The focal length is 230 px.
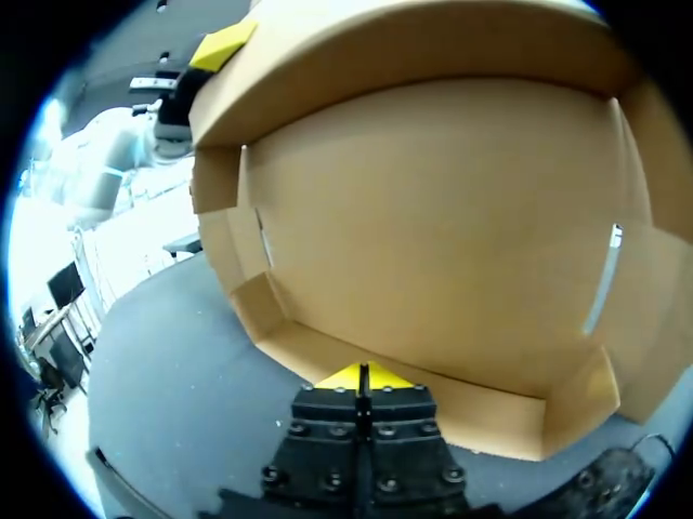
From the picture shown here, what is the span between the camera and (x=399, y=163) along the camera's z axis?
0.077m

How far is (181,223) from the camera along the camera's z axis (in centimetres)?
183.3

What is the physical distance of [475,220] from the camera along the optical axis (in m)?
0.070

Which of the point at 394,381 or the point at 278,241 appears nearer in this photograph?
the point at 394,381

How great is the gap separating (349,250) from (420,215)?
0.040m

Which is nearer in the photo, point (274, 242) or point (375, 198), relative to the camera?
point (375, 198)

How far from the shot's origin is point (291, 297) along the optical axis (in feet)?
0.520

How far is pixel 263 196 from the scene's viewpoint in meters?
0.128

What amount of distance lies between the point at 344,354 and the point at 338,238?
7.3 centimetres

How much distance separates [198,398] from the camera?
0.100 metres

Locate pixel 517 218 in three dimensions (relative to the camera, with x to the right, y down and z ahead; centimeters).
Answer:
(5.1, -2.0, 6.0)

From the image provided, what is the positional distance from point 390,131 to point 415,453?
10.8 cm

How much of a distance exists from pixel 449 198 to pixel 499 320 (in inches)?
2.05

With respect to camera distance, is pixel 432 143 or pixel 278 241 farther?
pixel 278 241

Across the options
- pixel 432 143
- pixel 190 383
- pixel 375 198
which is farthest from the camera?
pixel 190 383

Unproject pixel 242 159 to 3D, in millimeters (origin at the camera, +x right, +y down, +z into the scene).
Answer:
(-85, -83, 127)

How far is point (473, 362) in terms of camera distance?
0.310 feet

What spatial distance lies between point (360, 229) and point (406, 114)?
5.4cm

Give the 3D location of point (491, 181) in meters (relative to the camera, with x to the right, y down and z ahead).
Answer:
(0.042, -0.032, 0.060)

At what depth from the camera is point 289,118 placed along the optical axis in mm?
86

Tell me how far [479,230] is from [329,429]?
8.5cm

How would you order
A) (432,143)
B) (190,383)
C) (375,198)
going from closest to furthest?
1. (432,143)
2. (375,198)
3. (190,383)

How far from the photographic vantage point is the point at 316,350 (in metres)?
0.142
